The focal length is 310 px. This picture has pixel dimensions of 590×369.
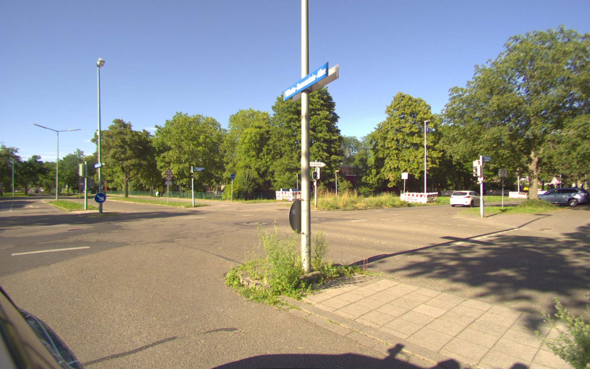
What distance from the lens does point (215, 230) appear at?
1131 cm

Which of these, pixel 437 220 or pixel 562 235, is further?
pixel 437 220

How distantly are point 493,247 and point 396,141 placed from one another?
4676 cm

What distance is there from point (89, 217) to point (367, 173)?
39044 mm

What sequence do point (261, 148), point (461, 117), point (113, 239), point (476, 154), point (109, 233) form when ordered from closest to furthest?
point (113, 239) < point (109, 233) < point (461, 117) < point (476, 154) < point (261, 148)

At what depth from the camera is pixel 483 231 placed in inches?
450

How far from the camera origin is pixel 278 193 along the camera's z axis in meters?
38.5

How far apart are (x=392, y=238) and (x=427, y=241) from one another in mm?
968

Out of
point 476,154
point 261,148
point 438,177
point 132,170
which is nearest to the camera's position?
point 476,154

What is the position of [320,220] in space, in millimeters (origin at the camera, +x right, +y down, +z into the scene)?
(1580, 1848, 15943)

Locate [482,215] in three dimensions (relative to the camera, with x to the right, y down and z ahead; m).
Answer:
(11.57, 1.87, 18.48)

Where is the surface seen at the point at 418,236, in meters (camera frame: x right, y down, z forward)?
(4.26, 1.69, 10.16)

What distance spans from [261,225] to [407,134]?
46382 millimetres

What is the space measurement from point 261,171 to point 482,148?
107 feet

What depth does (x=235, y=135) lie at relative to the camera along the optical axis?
64.8 m

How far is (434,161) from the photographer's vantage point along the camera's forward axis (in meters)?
52.5

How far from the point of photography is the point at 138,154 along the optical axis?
4599 centimetres

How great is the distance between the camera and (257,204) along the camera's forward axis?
30.9 metres

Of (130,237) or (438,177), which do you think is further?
(438,177)

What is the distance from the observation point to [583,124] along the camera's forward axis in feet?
51.2

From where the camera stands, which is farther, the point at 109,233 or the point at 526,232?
the point at 526,232

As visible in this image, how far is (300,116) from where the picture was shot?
202 inches

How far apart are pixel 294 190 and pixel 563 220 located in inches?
1073
